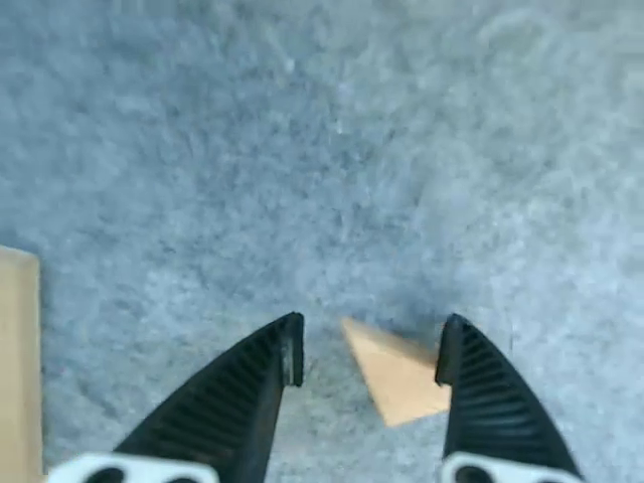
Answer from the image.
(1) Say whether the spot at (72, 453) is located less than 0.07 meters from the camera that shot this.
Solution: no
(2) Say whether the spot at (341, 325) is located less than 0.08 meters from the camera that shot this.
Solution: no
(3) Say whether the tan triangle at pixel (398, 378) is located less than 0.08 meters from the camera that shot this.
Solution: no
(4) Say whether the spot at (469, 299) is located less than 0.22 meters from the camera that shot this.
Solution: yes
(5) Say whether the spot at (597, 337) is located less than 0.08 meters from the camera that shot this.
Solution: no
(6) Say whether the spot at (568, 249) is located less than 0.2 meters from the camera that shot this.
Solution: yes
